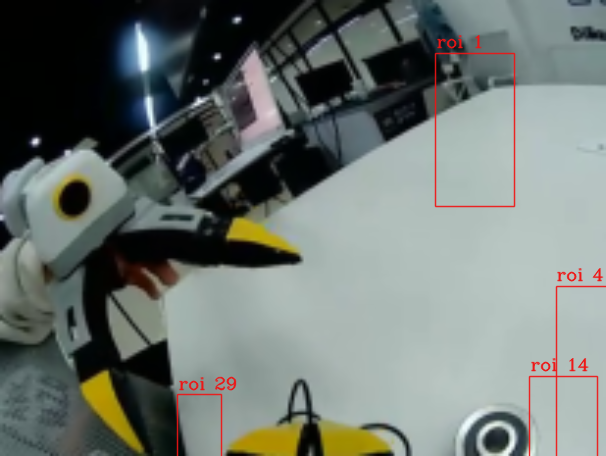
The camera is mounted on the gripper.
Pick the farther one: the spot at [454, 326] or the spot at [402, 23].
spot at [402, 23]
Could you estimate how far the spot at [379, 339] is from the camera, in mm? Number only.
205
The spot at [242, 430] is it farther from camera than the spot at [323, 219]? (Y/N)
N
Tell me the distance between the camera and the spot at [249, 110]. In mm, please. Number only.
817
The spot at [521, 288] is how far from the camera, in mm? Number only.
175
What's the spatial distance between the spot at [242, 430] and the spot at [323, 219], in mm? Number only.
327
